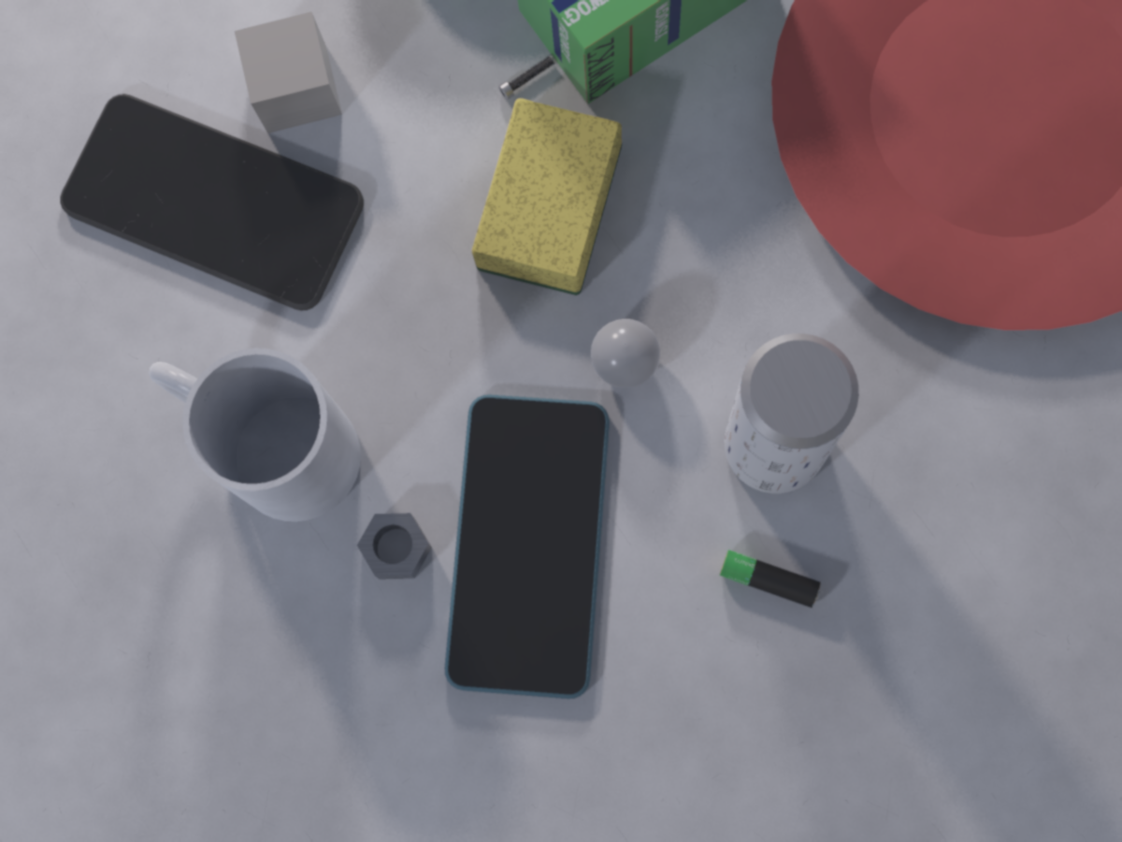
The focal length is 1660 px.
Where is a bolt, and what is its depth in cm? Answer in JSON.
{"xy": [525, 78], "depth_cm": 91.3}
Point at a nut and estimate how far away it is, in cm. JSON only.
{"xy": [377, 532], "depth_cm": 85.6}
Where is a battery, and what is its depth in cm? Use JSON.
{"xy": [770, 578], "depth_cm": 84.5}
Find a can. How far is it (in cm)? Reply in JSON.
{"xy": [789, 412], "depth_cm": 74.0}
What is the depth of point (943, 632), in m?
0.85
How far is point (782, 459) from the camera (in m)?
0.77
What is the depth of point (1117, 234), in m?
0.88
